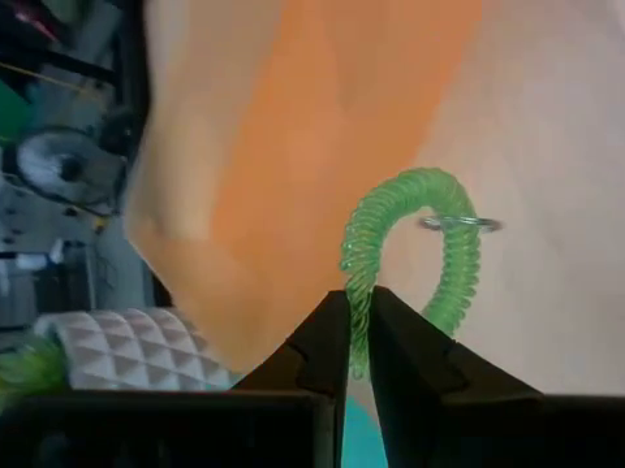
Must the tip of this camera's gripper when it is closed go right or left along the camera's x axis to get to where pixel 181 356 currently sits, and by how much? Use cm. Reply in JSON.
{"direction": "left", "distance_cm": 9.2}

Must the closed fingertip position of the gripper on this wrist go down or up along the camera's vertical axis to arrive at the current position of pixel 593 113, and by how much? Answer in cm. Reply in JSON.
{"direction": "up", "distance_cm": 7.0}

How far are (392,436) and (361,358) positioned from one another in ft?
0.075

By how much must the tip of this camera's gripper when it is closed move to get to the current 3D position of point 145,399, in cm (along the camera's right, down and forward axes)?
(-2.6, -0.7, -7.5)

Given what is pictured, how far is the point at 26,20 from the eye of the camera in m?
3.110

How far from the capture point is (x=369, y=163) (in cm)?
24.5

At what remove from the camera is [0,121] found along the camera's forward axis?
361.1cm

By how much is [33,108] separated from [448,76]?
14.614 ft

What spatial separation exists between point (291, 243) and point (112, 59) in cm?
292.3

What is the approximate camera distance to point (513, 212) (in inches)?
7.43

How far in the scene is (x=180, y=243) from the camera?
1.091ft

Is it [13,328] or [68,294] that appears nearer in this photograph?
[68,294]

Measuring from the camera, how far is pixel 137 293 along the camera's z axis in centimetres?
231.4

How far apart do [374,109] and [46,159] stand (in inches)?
96.63

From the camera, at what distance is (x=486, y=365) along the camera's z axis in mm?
66

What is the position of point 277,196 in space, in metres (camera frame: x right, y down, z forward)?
(-0.024, -0.026, 0.297)

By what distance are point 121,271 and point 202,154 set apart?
2.381m

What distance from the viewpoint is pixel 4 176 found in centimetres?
393.1

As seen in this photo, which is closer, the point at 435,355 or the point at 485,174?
the point at 435,355

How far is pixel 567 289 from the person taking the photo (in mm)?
171

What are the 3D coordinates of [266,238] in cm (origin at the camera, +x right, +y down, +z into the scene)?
(-3.3, 0.3, 30.0)

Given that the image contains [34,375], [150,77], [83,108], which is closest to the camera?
[34,375]

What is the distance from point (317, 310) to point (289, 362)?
0.025 metres

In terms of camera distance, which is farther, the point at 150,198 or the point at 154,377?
the point at 150,198

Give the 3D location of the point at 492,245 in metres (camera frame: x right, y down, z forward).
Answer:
(0.084, 0.005, 0.194)

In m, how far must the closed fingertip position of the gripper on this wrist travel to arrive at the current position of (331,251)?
0.148

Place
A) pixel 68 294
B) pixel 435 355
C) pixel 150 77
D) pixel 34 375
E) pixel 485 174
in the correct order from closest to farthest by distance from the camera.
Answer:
pixel 435 355 < pixel 485 174 < pixel 34 375 < pixel 150 77 < pixel 68 294
